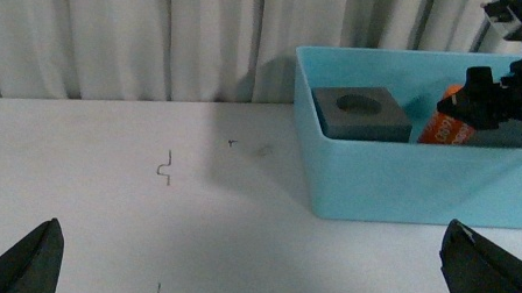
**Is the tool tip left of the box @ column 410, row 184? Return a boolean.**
True

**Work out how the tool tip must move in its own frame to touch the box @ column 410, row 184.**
Right 193 millimetres, down 199 millimetres, forward 280 millimetres

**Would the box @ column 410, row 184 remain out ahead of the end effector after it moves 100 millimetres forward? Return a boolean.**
True

